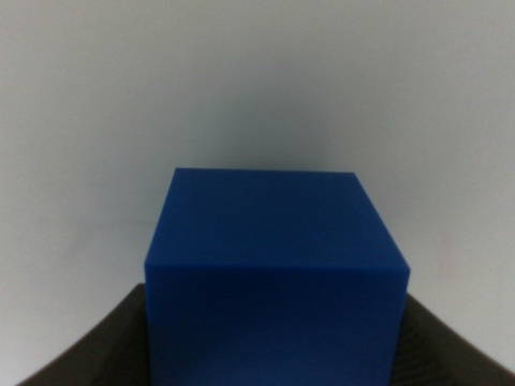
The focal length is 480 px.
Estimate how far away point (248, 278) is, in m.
0.098
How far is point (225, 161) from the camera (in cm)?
16.6
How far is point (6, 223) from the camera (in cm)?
17.6
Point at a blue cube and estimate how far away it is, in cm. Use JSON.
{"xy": [271, 257], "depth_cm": 10.0}
